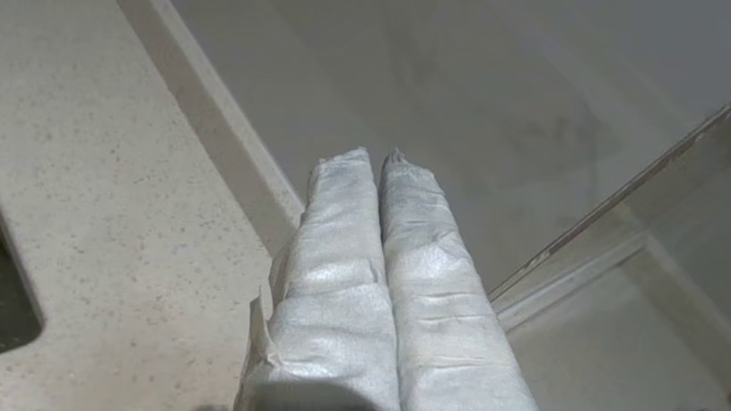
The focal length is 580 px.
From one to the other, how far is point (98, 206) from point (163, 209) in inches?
1.85

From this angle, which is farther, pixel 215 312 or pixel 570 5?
pixel 215 312

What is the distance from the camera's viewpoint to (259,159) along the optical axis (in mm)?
442

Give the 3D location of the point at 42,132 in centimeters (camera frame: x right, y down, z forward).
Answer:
(-23.9, -5.4, 41.4)

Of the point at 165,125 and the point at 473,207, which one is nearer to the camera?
the point at 473,207

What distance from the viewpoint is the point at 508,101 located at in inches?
11.75

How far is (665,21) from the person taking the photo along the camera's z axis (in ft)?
0.805

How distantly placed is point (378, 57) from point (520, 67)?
93 mm

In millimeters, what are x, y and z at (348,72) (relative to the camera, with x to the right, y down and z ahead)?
(-12, -84, 371)

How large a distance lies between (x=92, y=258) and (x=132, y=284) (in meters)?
0.031

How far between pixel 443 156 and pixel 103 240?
232 millimetres

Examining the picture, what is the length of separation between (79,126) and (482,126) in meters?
0.308

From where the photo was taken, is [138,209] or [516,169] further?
[138,209]

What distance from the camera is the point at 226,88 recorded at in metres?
0.466

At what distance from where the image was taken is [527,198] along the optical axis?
11.77 inches

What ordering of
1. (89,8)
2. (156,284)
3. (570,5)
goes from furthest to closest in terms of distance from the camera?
(89,8) > (156,284) > (570,5)

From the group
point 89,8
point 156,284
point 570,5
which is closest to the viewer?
point 570,5

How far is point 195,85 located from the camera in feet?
1.570

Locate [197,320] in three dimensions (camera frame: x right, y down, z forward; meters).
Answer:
(-0.112, 0.077, 0.381)

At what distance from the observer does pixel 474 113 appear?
1.027ft

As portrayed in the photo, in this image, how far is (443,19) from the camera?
31.6 centimetres

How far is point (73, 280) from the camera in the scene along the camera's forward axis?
35.3cm

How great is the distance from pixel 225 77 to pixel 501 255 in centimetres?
27.1
